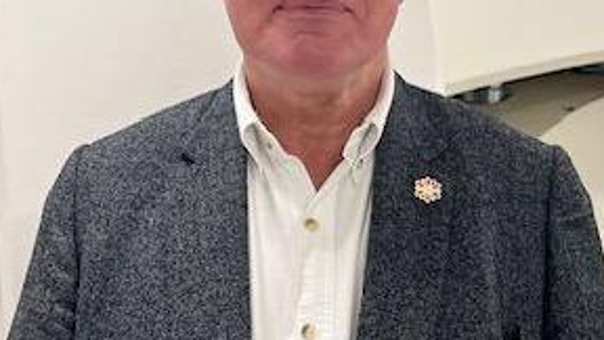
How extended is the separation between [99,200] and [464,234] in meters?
0.29

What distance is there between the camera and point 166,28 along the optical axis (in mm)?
939

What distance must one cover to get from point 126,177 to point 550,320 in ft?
1.16

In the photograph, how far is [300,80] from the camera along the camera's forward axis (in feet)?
2.43

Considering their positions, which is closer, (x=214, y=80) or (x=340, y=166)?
(x=340, y=166)

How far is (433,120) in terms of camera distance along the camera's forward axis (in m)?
0.82

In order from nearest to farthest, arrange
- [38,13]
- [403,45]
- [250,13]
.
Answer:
[250,13]
[38,13]
[403,45]

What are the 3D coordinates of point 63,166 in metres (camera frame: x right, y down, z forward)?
(-0.20, 0.00, 0.83)

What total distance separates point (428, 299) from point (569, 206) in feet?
0.49

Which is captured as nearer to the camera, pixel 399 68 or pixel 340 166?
pixel 340 166

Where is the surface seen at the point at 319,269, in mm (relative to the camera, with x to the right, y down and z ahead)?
(14, 75, 763)

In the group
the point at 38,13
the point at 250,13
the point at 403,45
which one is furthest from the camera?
the point at 403,45

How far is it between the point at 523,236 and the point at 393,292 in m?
0.12

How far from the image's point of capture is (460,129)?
82 cm

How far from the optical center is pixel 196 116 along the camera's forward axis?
2.69 ft

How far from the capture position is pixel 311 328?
2.47 feet

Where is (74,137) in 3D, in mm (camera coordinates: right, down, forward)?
(-205, -30, 905)

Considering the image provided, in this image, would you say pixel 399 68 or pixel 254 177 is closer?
pixel 254 177

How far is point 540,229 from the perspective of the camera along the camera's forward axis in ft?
2.60

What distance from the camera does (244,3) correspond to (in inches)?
28.2

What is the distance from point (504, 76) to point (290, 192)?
444mm

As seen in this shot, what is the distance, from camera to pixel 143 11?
92 cm

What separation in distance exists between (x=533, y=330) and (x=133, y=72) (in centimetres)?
43
